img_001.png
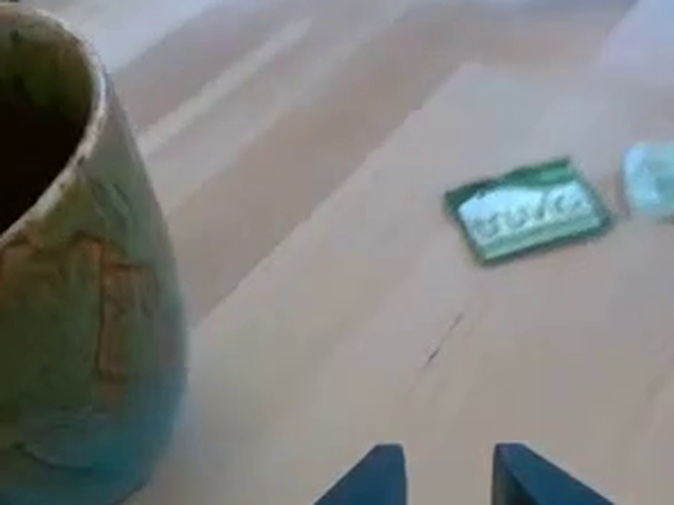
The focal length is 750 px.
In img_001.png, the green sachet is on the right.
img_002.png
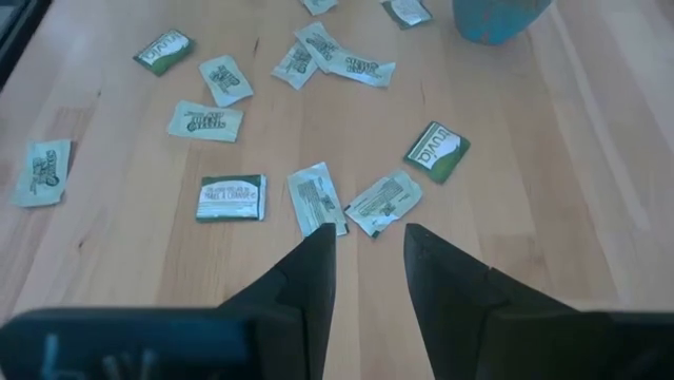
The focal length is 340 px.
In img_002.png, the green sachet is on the left.
